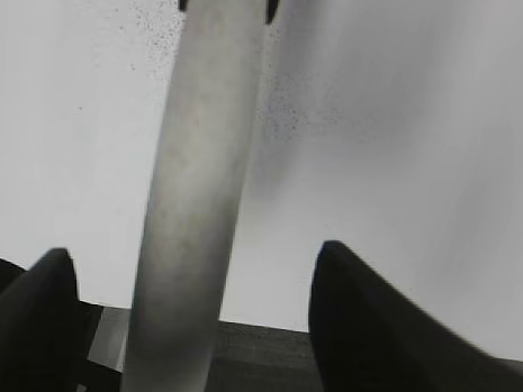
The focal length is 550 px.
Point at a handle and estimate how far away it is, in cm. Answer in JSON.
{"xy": [193, 150], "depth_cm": 9.7}
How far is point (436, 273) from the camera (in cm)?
28.9
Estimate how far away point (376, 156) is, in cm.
25.6
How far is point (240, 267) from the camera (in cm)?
28.9
